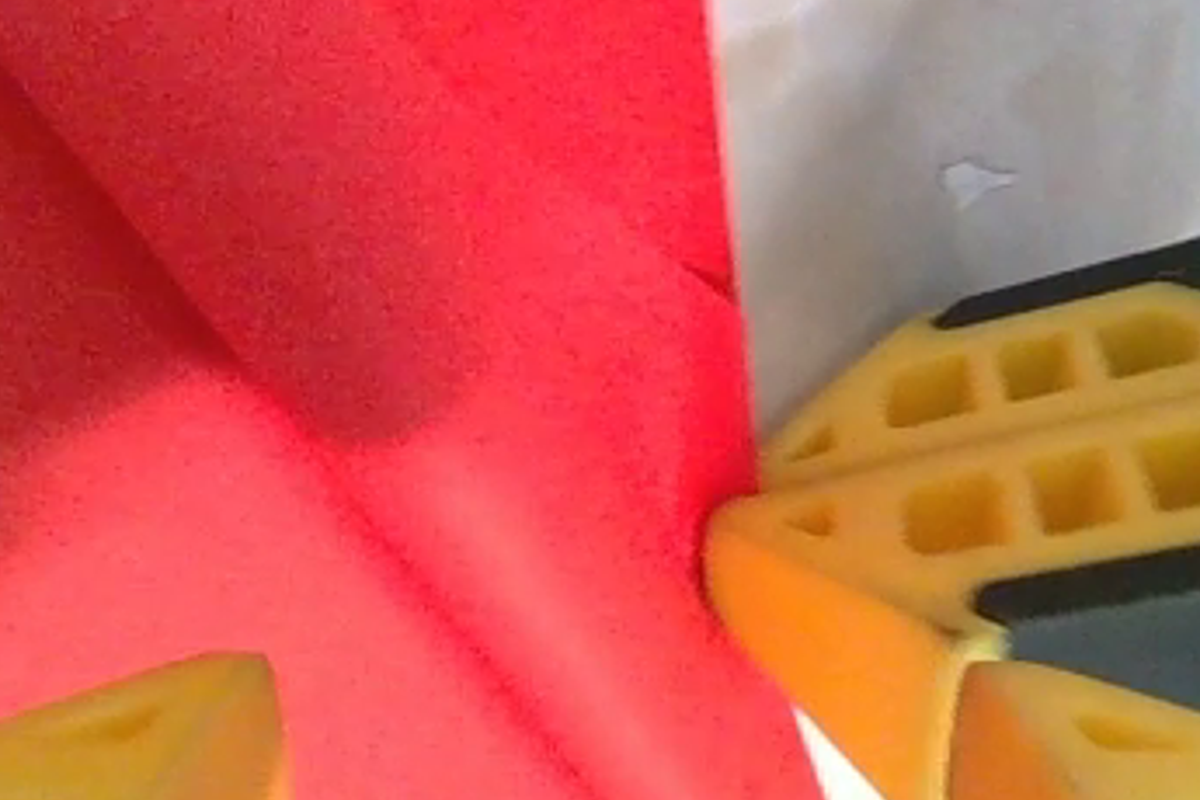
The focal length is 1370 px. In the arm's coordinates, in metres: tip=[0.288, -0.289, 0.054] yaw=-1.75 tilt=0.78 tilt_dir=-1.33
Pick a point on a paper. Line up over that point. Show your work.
Paper: pixel (144, 286)
Going straight down, the gripper lands at: (314, 551)
Offset right in the picture ≈ -0.014 m
Offset up in the picture ≈ 0.027 m
Picture right, in the arm's axes = (cos(yaw), sin(yaw)) = (cos(-1.75), sin(-1.75)) = (-0.178, -0.984)
Picture up, in the arm's axes = (-sin(yaw), cos(yaw)) = (0.984, -0.178)
Move = offset right × picture right + offset up × picture up = -0.014 × (-0.178, -0.984) + 0.027 × (0.984, -0.178) = (0.029, 0.009) m
Goal = tip + move = (0.288, -0.289) + (0.029, 0.009) = (0.317, -0.280) m
Distance to move = √(0.029² + 0.009²) = 0.030 m
Already lined up (within 0.02 m)? 0.030 ≥ 0.02, so no
